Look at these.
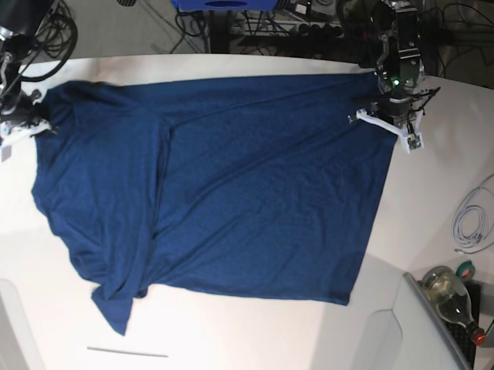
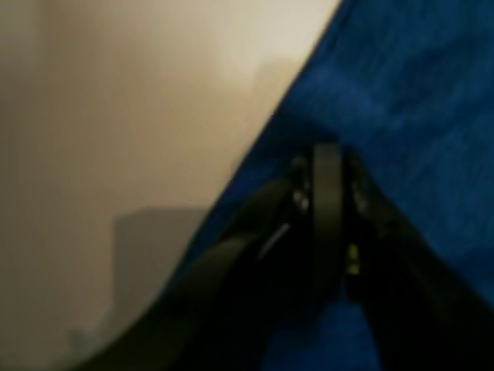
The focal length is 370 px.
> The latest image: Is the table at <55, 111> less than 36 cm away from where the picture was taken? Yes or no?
yes
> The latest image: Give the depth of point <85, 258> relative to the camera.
around 14.8 cm
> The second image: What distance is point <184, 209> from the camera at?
around 13.5 cm
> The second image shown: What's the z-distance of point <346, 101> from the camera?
around 11.7 cm
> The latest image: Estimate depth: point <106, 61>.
around 14.7 cm
